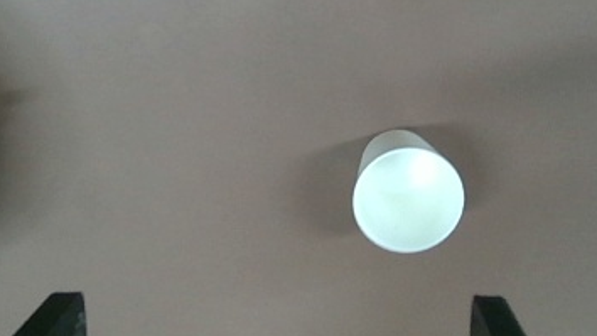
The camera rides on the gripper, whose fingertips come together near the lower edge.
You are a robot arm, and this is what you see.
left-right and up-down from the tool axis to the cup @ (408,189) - right: 0.07 m, down: 0.04 m
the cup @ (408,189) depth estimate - 0.45 m
